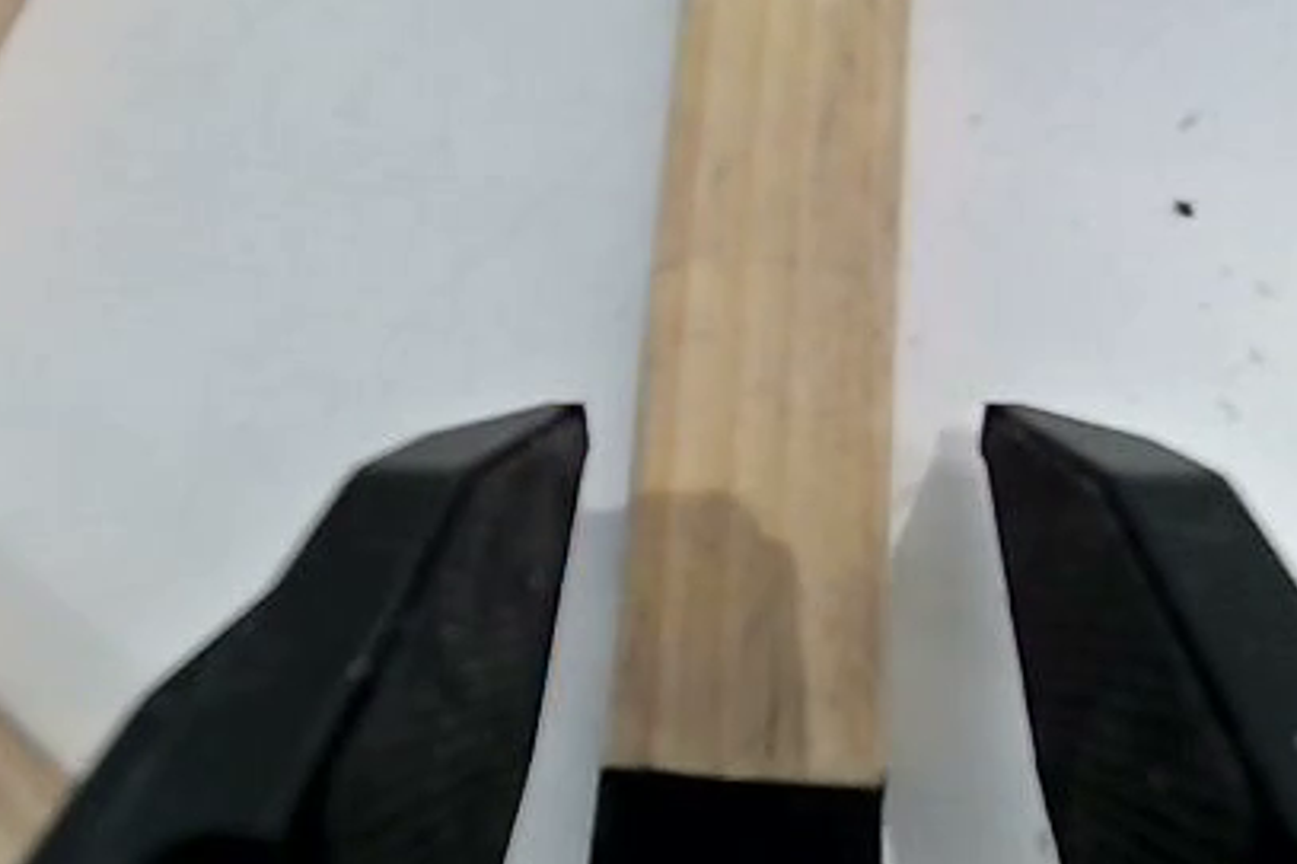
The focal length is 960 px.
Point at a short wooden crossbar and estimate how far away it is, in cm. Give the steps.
Pixel: (772, 227)
Edge pixels: (639, 405), (891, 414)
Apparent span = sqrt((891 - 639)^2 + (414 - 405)^2) = 252 px
Actual span ≈ 2.7 cm
Distance from the camera = focal length * actual span / apparent span = 960 * 2.7 / 252 = 10.3 cm
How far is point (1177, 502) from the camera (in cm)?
7.0
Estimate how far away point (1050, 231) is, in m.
0.115
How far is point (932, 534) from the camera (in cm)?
11.0
